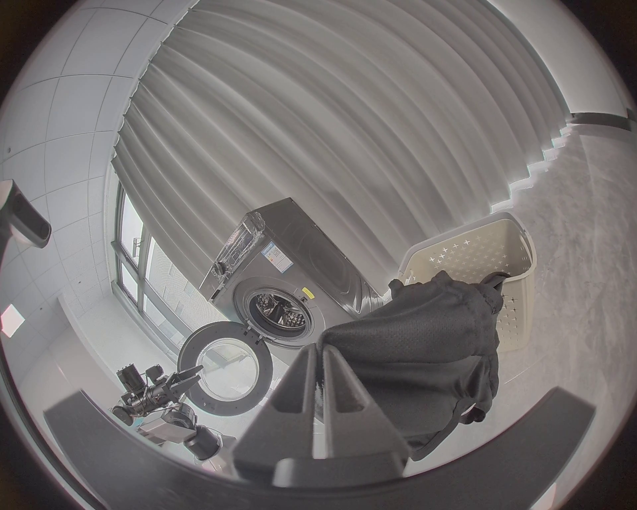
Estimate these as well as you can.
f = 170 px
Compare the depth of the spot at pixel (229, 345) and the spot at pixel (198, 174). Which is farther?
The spot at pixel (198, 174).
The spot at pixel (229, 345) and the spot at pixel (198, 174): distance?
111.1 centimetres.
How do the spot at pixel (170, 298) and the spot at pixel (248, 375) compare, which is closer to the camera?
The spot at pixel (248, 375).
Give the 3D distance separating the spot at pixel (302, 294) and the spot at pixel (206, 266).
103.7 centimetres.
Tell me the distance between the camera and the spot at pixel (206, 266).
124.4 centimetres.
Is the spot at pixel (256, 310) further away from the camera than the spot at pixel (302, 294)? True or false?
True.
